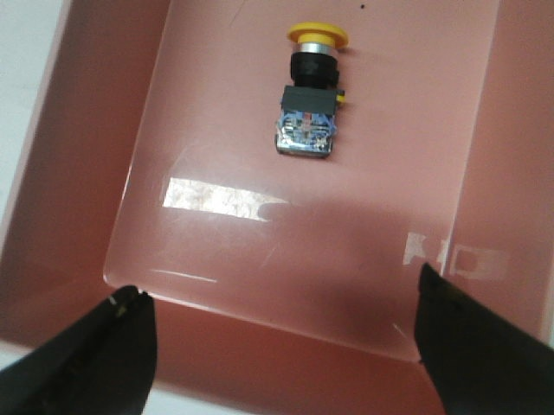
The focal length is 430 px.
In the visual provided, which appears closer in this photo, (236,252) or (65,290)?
(65,290)

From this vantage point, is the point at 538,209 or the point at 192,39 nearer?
the point at 538,209

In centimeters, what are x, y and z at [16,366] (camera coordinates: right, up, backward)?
(-4.6, -3.0, -7.7)

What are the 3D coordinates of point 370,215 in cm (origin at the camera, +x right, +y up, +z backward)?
(6.4, -1.2, -28.2)

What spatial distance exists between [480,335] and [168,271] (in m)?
0.225

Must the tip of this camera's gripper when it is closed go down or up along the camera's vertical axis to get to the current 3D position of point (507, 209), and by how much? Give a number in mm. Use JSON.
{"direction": "up", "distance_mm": 26}

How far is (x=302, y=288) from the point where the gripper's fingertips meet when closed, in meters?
0.164

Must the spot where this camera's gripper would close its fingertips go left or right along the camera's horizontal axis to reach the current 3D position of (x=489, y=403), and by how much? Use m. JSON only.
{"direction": "right", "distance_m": 0.037}

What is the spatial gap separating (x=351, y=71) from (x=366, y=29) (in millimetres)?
30

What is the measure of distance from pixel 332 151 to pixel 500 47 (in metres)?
0.123

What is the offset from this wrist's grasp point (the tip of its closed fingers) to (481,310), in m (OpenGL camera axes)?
(0.042, 0.007, 0.023)

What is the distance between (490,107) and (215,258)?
0.650 ft

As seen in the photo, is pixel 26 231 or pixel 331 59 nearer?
pixel 26 231

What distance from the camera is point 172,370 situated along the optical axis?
0.668 feet

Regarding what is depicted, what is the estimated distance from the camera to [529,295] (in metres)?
0.190

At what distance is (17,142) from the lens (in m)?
0.294

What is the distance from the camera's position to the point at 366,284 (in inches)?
10.94

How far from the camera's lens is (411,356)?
274 mm

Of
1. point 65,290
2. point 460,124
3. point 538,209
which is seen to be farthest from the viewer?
point 460,124

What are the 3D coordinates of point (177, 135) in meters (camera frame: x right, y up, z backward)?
(-0.065, 0.042, -0.288)

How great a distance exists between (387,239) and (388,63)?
0.118 metres

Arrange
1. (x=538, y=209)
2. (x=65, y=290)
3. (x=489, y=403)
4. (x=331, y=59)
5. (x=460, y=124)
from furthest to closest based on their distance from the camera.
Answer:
(x=460, y=124)
(x=331, y=59)
(x=65, y=290)
(x=538, y=209)
(x=489, y=403)

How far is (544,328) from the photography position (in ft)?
0.580

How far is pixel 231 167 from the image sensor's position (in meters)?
0.286

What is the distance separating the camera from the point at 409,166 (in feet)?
0.933

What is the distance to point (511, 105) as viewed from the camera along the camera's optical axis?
9.59 inches
